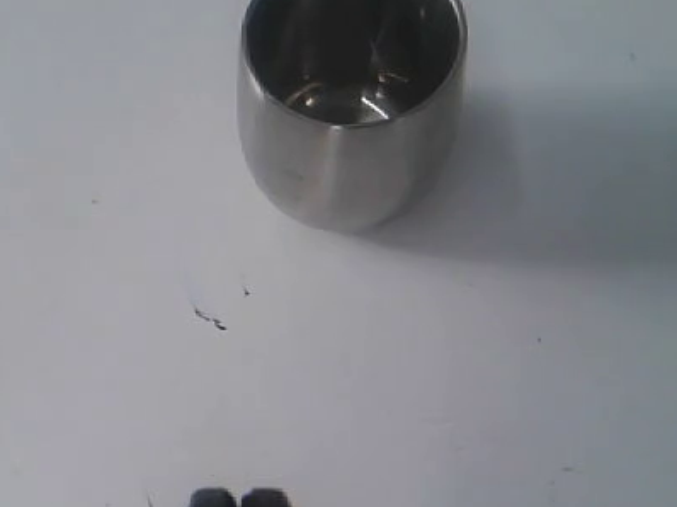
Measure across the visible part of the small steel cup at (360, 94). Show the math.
Actual span ≈ 6.8 cm
Edges: (238, 94), (461, 94)
Span in pixels = 461 - 238 = 223 px
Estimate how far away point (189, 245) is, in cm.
32.2
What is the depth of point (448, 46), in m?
0.26
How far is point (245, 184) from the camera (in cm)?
33.1
